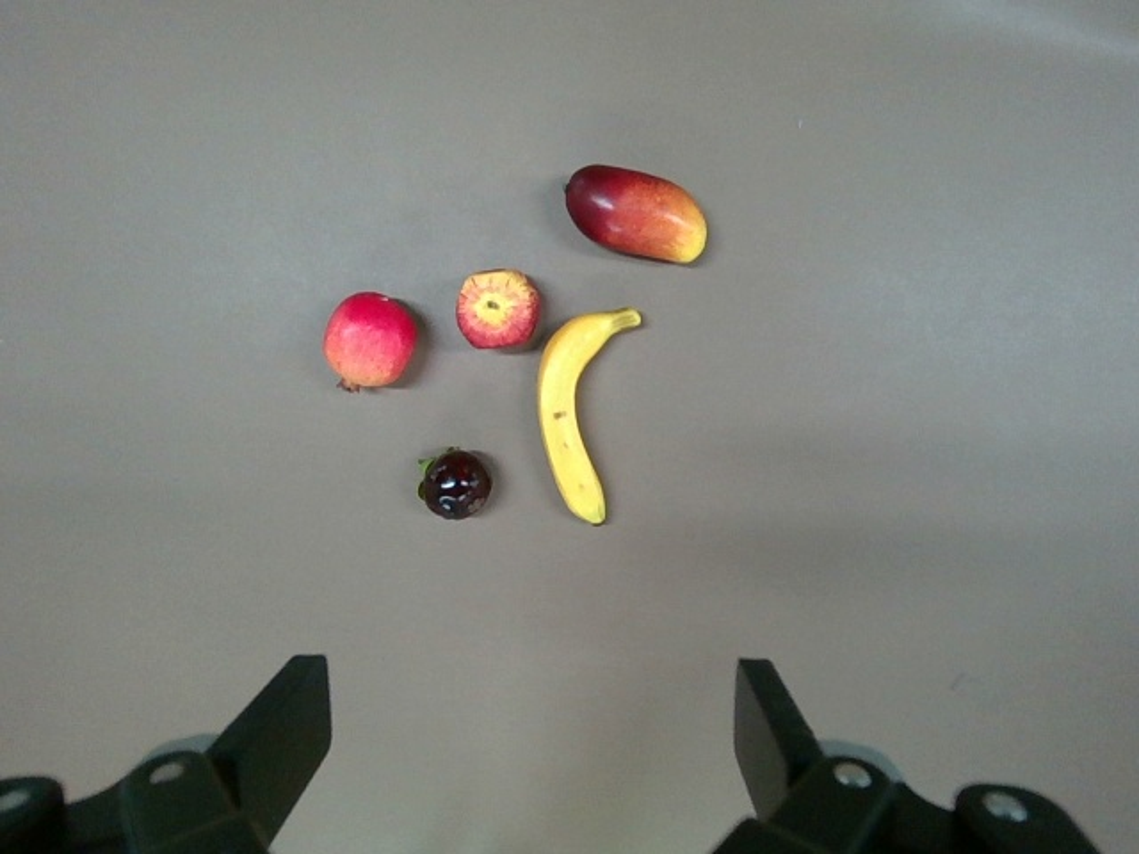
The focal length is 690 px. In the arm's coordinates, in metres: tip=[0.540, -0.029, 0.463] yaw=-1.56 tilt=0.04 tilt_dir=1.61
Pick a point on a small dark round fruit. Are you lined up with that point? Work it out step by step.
Small dark round fruit: pixel (456, 479)
Where the gripper would land: (586, 461)
Error right in the picture ≈ -0.110 m
Error up in the picture ≈ -0.012 m
Picture right, in the arm's axes = (cos(yaw), sin(yaw)) = (cos(-1.56), sin(-1.56)) = (0.011, -1.000)
Picture up, in the arm's axes = (-sin(yaw), cos(yaw)) = (1.000, 0.011)
Move = error right * picture right + error up * picture up = -0.110 * (0.011, -1.000) + (-0.012) * (1.000, 0.011) = (-0.013, 0.110) m
Goal = tip + move = (0.540, -0.029) + (-0.013, 0.110) = (0.527, 0.081) m
Length of the move = sqrt((-0.013)^2 + 0.110^2) = 0.111 m
Lined up (within 0.02 m)? 0.111 >= 0.02, so no
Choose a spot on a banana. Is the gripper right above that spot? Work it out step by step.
Banana: pixel (572, 347)
Where the gripper would land: (586, 461)
Error right in the picture ≈ -0.009 m
Error up in the picture ≈ 0.097 m
Picture right, in the arm's axes = (cos(yaw), sin(yaw)) = (cos(-1.56), sin(-1.56)) = (0.011, -1.000)
Picture up, in the arm's axes = (-sin(yaw), cos(yaw)) = (1.000, 0.011)
Move = error right * picture right + error up * picture up = -0.009 * (0.011, -1.000) + 0.097 * (1.000, 0.011) = (0.097, 0.010) m
Goal = tip + move = (0.540, -0.029) + (0.097, 0.010) = (0.637, -0.019) m
Length of the move = sqrt(0.097^2 + 0.010^2) = 0.098 m
Lined up (within 0.02 m)? 0.098 >= 0.02, so no
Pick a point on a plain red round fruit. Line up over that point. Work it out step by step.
Plain red round fruit: pixel (369, 337)
Where the gripper would land: (586, 461)
Error right in the picture ≈ -0.172 m
Error up in the picture ≈ 0.109 m
Picture right, in the arm's axes = (cos(yaw), sin(yaw)) = (cos(-1.56), sin(-1.56)) = (0.011, -1.000)
Picture up, in the arm's axes = (-sin(yaw), cos(yaw)) = (1.000, 0.011)
Move = error right * picture right + error up * picture up = -0.172 * (0.011, -1.000) + 0.109 * (1.000, 0.011) = (0.107, 0.173) m
Goal = tip + move = (0.540, -0.029) + (0.107, 0.173) = (0.647, 0.144) m
Length of the move = sqrt(0.107^2 + 0.173^2) = 0.203 m
Lined up to begin with (within 0.02 m)? 0.203 >= 0.02, so no
